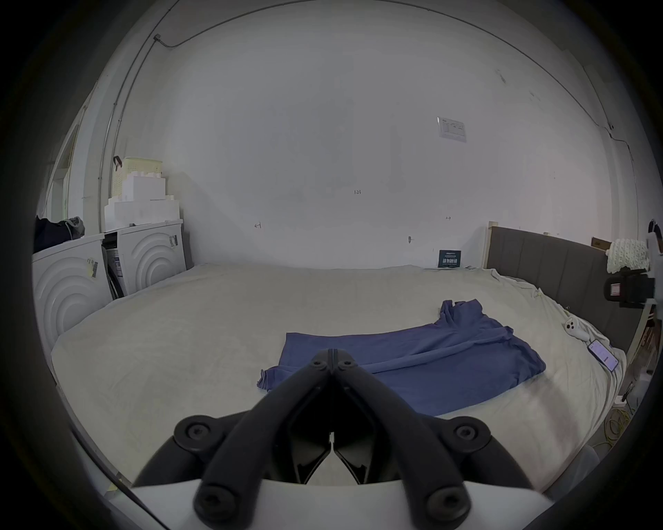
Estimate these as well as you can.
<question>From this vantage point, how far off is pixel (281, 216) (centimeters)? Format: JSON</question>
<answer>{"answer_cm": 119.0}</answer>
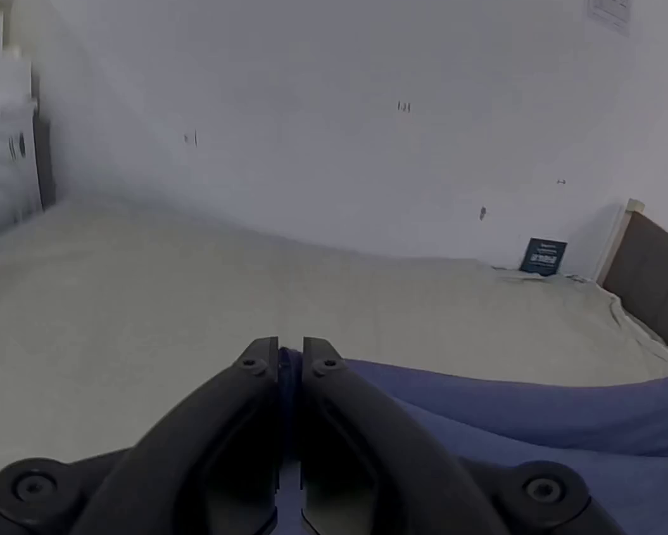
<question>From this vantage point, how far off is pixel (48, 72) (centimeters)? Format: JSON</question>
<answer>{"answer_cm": 88.5}</answer>
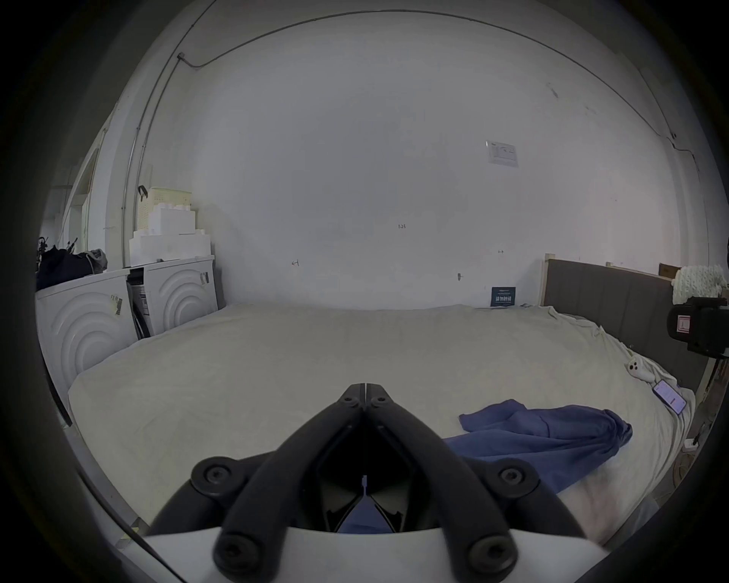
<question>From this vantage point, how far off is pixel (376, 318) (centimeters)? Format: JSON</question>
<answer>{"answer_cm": 102.0}</answer>
